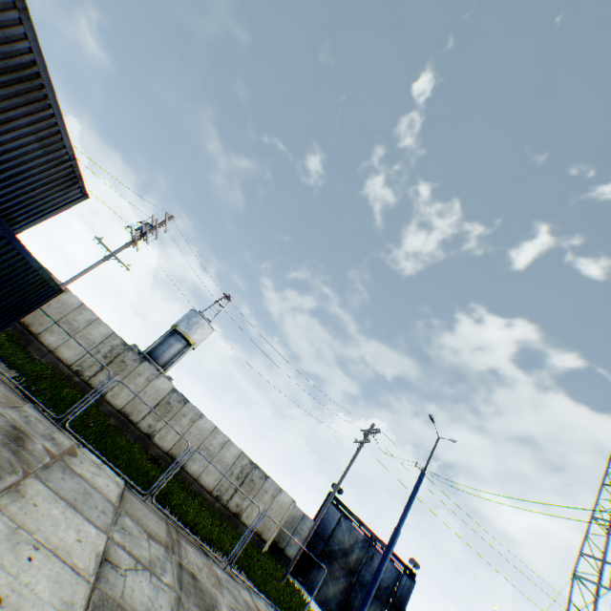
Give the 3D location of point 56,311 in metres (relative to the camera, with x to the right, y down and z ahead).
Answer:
(-14.34, 0.36, 17.61)

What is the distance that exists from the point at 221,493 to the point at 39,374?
39.4 feet

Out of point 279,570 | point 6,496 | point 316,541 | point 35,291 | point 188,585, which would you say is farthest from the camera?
point 316,541

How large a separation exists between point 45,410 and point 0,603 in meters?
8.16

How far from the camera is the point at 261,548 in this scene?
18.9 meters

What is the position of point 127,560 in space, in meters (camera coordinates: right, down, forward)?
(-3.65, 5.24, 6.27)

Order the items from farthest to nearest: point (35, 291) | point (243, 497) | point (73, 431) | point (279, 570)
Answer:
point (243, 497) > point (279, 570) > point (73, 431) > point (35, 291)

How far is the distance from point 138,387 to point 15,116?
14.8m

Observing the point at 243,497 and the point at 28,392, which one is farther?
the point at 243,497

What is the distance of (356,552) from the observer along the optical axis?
2491 cm

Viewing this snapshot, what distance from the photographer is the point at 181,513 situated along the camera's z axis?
484 inches

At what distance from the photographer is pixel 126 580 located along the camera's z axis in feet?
18.5

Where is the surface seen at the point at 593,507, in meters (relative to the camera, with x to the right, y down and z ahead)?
(30.62, 21.48, 32.50)

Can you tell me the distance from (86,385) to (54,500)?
13515 mm

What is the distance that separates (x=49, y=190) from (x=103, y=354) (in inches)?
430

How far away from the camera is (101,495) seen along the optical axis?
8.05 m

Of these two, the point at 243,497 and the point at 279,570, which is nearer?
the point at 279,570

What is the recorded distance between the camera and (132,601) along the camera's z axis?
525cm

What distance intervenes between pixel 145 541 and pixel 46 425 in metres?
4.71

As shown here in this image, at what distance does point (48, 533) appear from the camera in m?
5.06

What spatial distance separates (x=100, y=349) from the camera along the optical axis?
59.3 feet

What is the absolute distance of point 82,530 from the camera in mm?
5930

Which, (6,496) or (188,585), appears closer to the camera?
(6,496)
